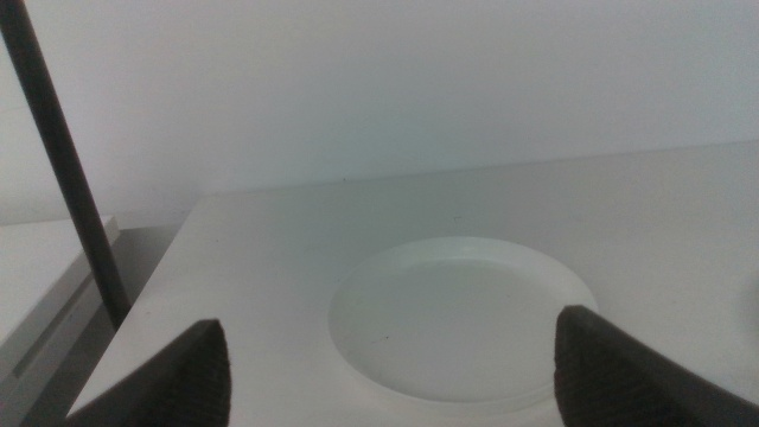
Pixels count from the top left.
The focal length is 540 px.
Operator: In which lateral direction, left or right, does the dark thin pole sit relative to the gripper?
[1] left
[2] right
Robot: 1
Operator: How far forward of the tool tip is the dark thin pole, along the tool axis?
[1] 34 in
[2] 11 in
[3] 6 in
[4] 19 in
Robot: 2
